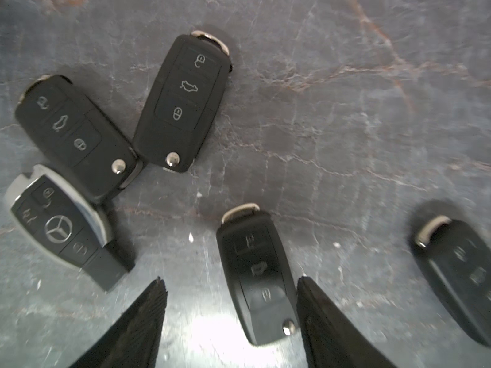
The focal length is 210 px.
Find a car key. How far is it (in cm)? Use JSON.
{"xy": [259, 280], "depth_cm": 10.5}
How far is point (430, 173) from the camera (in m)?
0.12
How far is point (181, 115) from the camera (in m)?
0.10
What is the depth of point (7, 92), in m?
0.12
